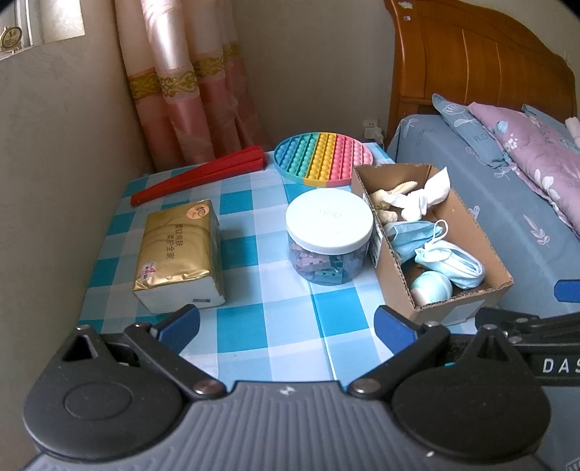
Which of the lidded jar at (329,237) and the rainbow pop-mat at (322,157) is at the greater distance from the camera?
The rainbow pop-mat
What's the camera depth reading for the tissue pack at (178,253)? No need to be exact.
Approx. 0.28 meters
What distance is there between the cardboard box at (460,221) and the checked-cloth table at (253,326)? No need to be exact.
Approx. 0.29 meters
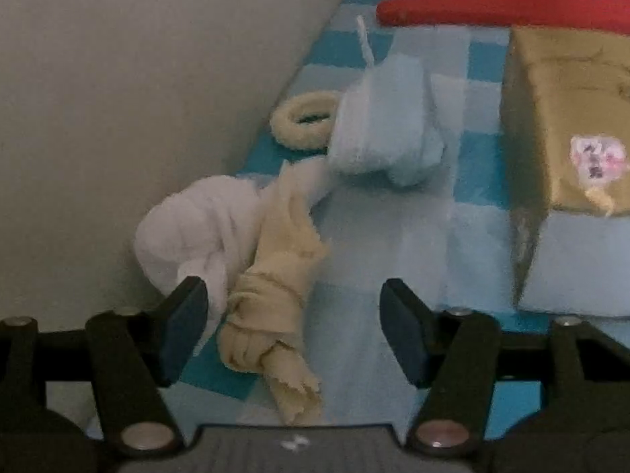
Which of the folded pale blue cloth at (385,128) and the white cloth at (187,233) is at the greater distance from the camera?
The folded pale blue cloth
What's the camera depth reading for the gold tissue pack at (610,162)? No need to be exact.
Approx. 0.14 meters
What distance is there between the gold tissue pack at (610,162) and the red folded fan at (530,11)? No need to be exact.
Approx. 0.26 meters
